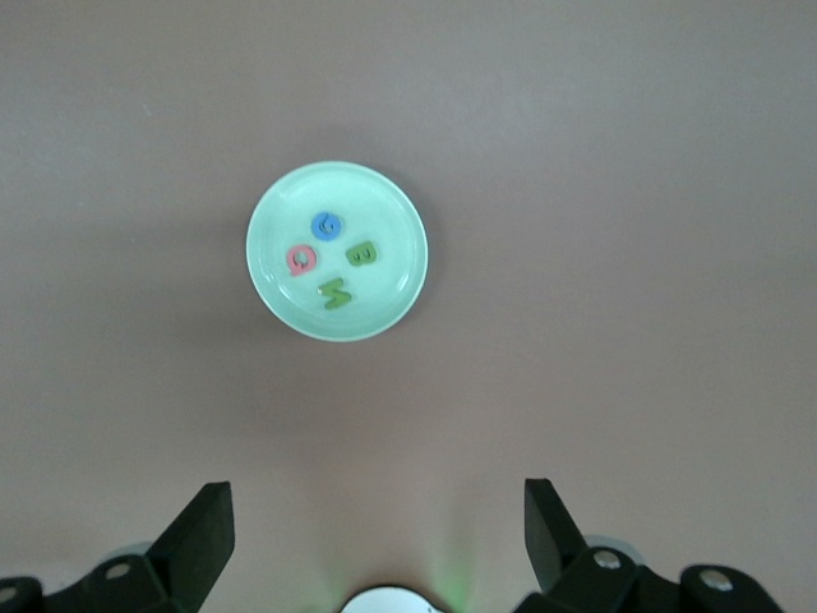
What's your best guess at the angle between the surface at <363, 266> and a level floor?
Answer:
5 deg.
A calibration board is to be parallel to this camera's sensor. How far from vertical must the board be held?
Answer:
73 deg.
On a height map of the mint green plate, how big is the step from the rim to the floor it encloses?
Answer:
0.8in.
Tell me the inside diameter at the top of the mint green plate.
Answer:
7.4in.
